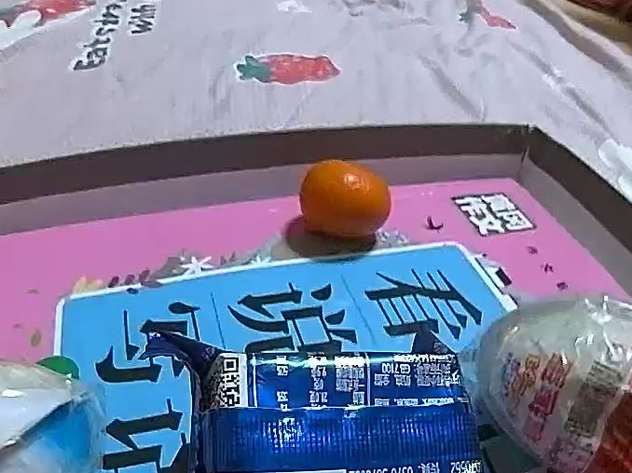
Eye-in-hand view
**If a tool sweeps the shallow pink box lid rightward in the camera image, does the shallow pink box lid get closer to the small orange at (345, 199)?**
yes

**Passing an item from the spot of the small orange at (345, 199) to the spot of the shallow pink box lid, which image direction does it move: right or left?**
left

